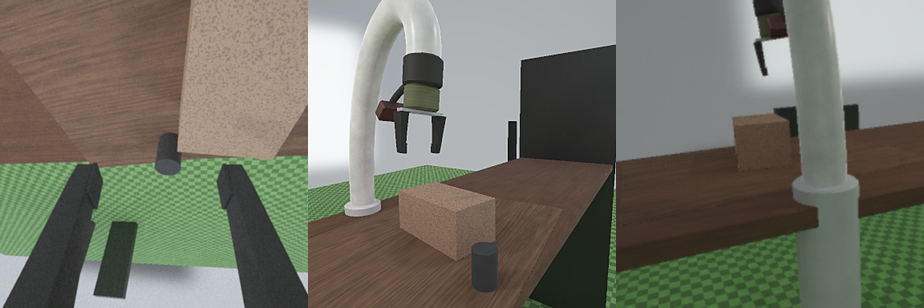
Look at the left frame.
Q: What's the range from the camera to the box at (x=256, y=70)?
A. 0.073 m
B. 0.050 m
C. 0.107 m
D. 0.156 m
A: D
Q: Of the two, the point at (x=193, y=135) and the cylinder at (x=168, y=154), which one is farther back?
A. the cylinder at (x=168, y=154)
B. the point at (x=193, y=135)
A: A
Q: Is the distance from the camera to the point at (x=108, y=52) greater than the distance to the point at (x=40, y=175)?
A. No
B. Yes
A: A
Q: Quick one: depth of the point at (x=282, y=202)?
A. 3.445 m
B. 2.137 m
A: B
